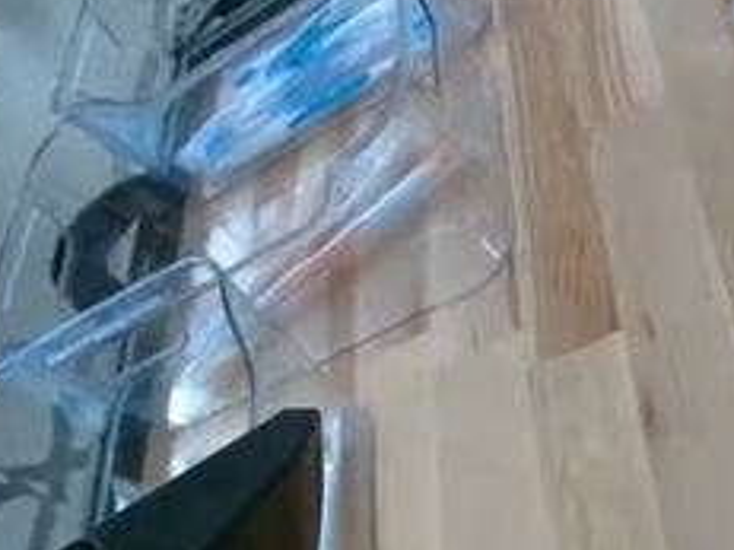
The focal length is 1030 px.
Distance of the surface at [722, 100] from the lens? Answer: I'd say 0.440 m.
Depth to the surface at [166, 443], please. Answer: Estimated at 0.552 m.
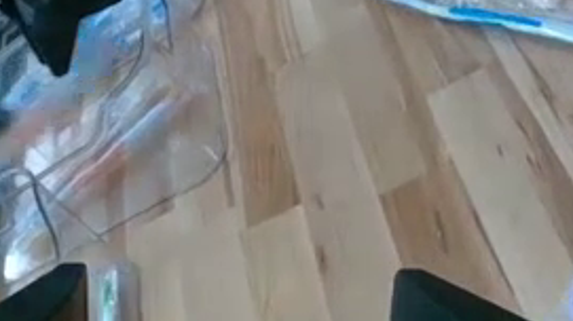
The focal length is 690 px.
Distance of the surface at [324, 235] from the lens? Answer: I'd say 0.398 m.
Depth to the surface at [504, 237], please. Answer: Estimated at 0.346 m.
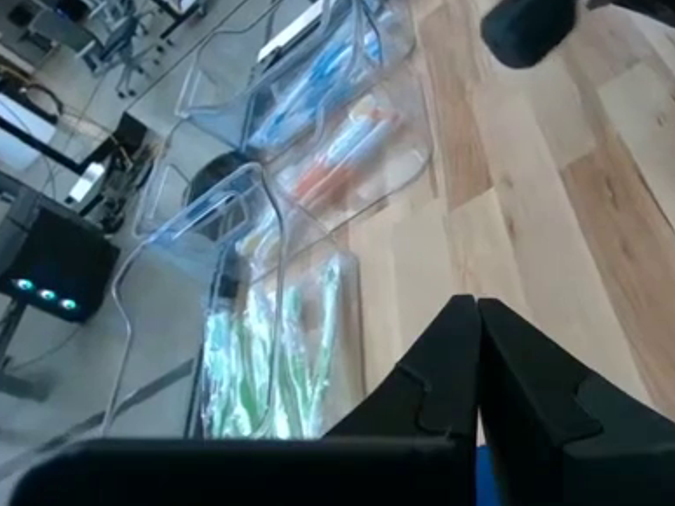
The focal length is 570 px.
Distance of the surface at [424, 318] from the lens? Answer: I'd say 0.367 m.
Depth to the surface at [81, 46], please. Answer: Estimated at 5.803 m.
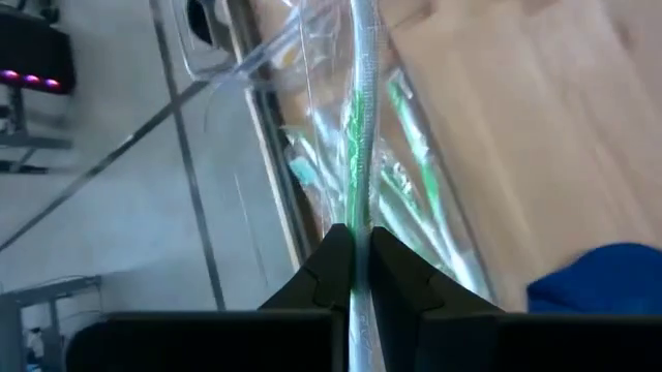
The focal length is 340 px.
Distance of the surface at [319, 45] from the lens? Answer: I'd say 0.337 m.
Depth to the surface at [100, 111], please. Answer: Estimated at 2.569 m.
